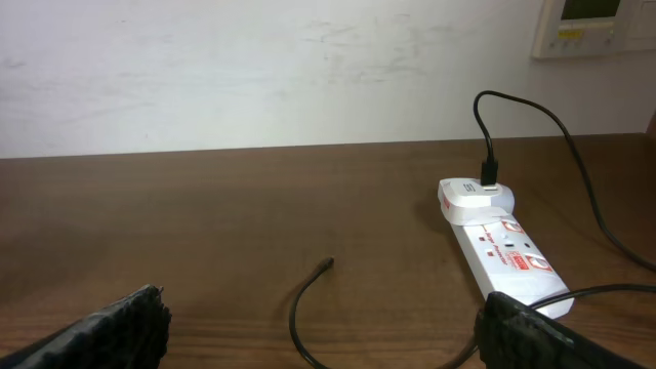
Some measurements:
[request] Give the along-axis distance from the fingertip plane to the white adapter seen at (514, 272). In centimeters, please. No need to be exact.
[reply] 16 centimeters
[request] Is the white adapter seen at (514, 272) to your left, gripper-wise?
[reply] no
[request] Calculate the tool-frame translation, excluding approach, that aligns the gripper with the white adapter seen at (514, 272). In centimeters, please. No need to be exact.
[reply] right by 17 centimeters, down by 12 centimeters
